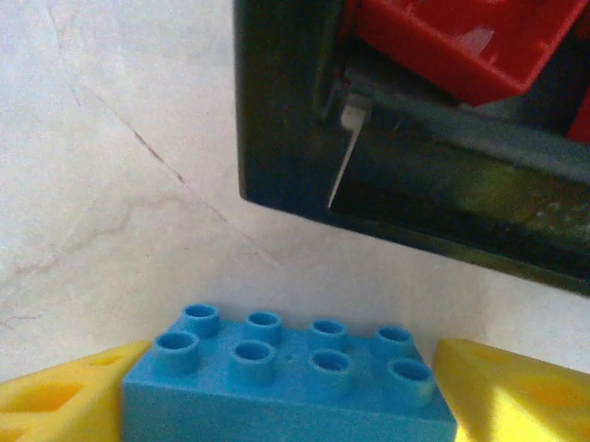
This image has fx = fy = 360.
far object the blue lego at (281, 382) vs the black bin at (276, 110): blue lego
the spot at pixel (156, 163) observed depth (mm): 93
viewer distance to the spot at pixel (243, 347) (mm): 77
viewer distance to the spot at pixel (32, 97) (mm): 92
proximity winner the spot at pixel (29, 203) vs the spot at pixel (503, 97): spot at pixel (503, 97)
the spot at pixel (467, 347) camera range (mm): 82
